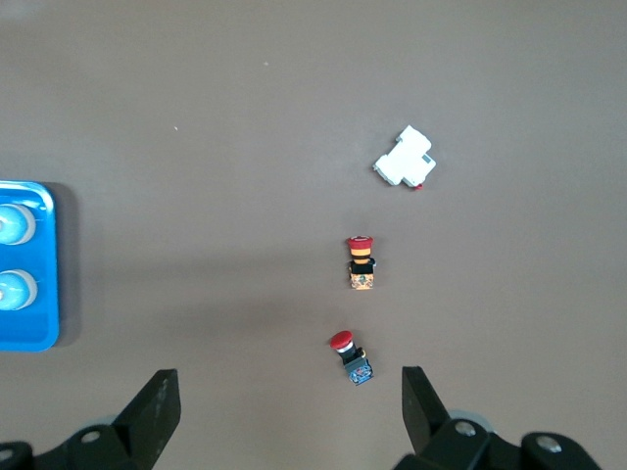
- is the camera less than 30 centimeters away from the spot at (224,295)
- no
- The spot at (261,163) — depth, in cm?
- 57.6 centimeters
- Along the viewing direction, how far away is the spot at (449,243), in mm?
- 582 millimeters
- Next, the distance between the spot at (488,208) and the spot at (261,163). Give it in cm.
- 35.2 centimeters
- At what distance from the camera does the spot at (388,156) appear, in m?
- 0.539 meters
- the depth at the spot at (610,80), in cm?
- 55.0 centimeters
